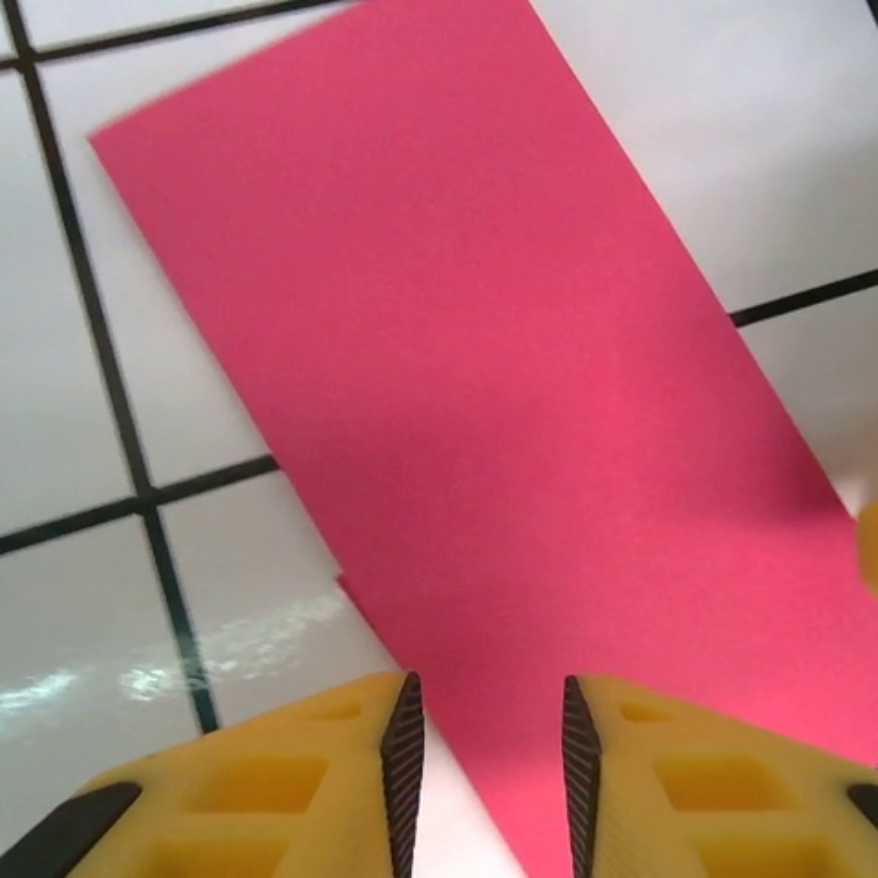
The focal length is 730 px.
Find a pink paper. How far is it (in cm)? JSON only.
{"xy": [553, 474], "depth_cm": 15.3}
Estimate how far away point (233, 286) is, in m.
0.152
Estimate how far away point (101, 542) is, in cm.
14.1
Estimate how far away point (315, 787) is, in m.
0.066
